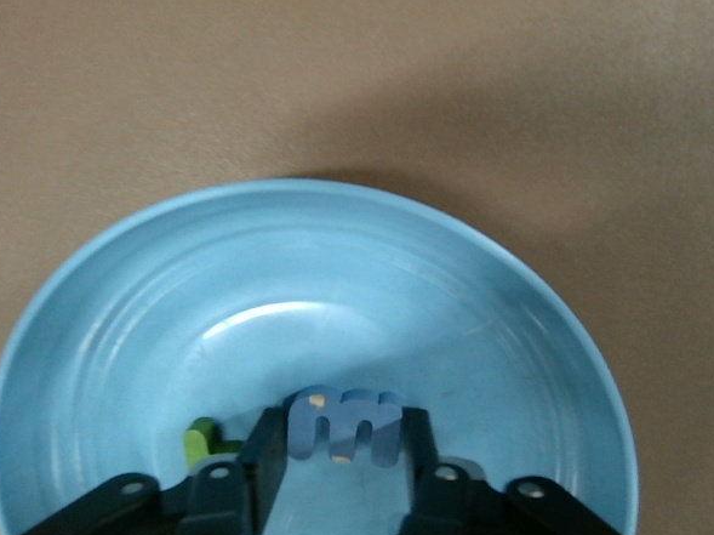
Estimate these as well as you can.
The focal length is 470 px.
### Where in the image can you see a blue plate?
(141, 330)

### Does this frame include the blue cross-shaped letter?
No.

### depth of the green letter
Use mm. A rough figure will do.
157 mm.

